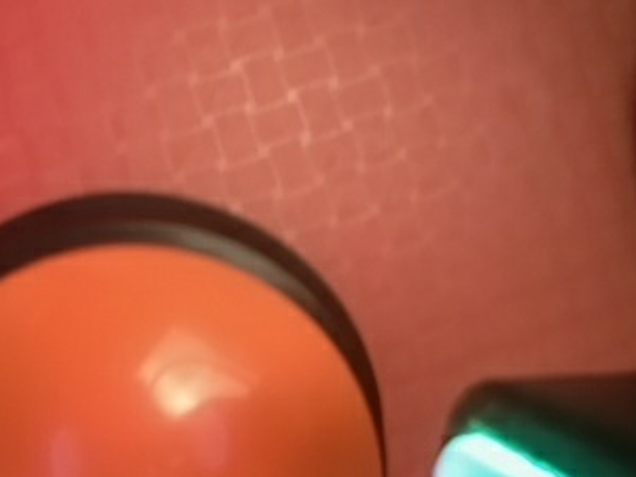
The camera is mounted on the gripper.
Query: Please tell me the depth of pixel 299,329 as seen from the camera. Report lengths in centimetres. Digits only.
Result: 9.6
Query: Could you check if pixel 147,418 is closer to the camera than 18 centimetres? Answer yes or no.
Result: yes
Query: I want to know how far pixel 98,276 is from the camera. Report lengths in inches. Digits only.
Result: 3.5
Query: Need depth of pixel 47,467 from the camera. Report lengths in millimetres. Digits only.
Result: 86
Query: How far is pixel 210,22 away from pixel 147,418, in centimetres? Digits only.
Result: 7.4
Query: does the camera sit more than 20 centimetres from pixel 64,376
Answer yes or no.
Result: no
